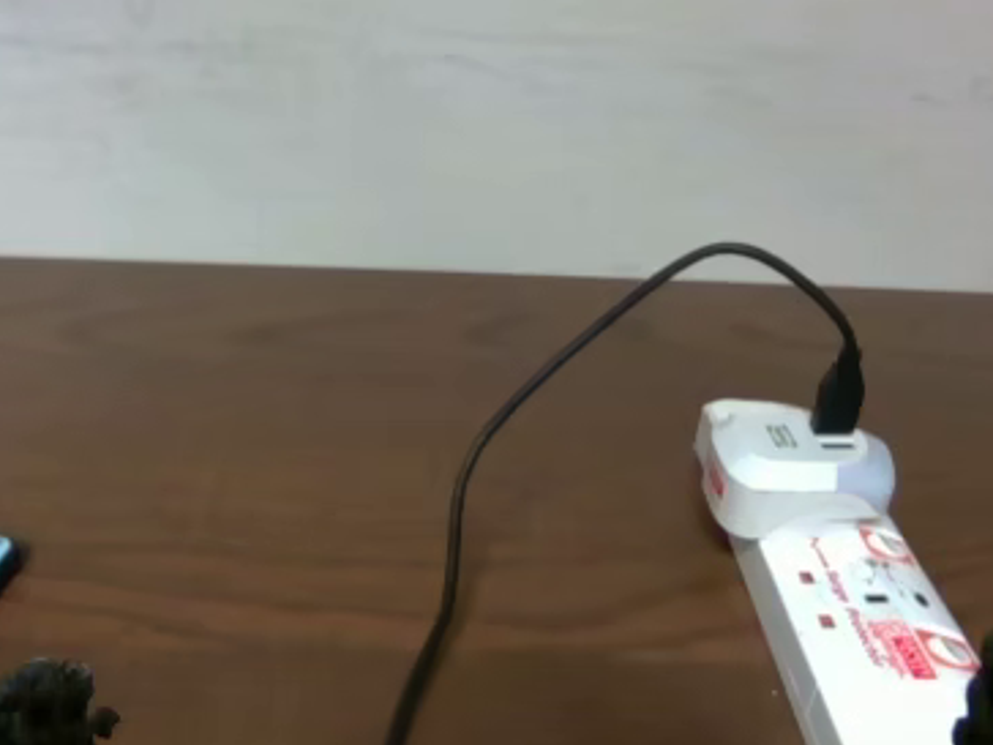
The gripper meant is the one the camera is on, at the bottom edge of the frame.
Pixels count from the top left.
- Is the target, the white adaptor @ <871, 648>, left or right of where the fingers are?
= right
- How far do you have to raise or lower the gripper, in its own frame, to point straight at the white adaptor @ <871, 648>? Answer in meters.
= 0.123 down
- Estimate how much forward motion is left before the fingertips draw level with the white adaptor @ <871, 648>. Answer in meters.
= 0.166
